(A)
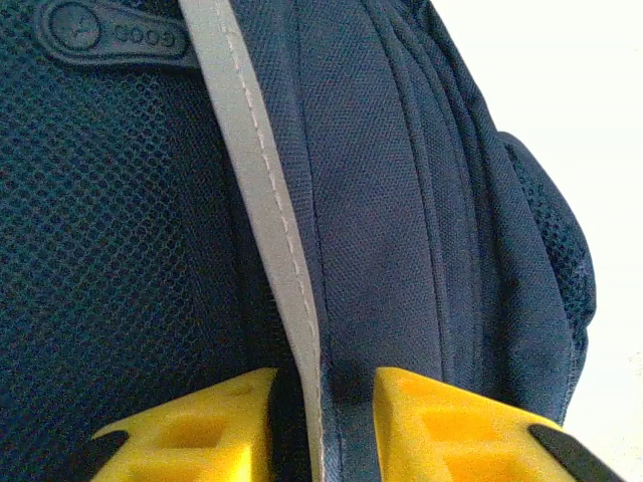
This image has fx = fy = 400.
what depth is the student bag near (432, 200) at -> Around 10.8 centimetres
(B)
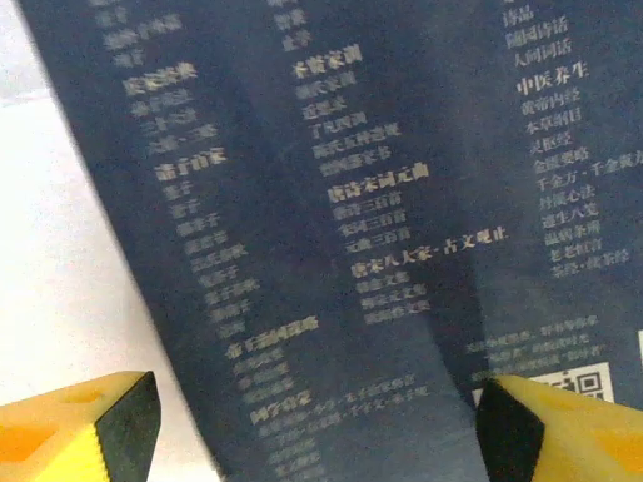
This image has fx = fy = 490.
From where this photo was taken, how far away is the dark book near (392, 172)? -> Around 7.7 centimetres
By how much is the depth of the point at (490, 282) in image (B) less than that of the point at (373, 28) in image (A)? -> 2.1 centimetres
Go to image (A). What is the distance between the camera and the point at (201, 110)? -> Around 8.7 centimetres
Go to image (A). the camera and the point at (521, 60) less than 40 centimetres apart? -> Yes
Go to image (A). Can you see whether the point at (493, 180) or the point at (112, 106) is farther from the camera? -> The point at (493, 180)
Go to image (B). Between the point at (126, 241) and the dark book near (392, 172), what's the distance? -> Around 4.5 centimetres
